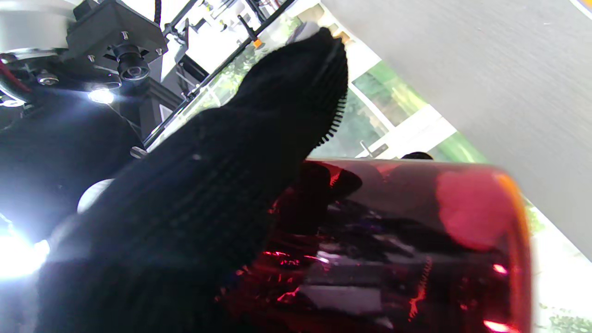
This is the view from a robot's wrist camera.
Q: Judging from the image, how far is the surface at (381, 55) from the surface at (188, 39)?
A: About 1.527 m.
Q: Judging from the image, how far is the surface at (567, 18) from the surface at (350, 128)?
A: About 0.439 m.
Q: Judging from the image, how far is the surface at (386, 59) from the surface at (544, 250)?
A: About 0.461 m.
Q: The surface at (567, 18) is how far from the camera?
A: Looks like 0.180 m.
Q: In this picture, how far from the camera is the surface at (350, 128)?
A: It's about 0.616 m away.
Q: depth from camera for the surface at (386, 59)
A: Approximately 0.578 m.
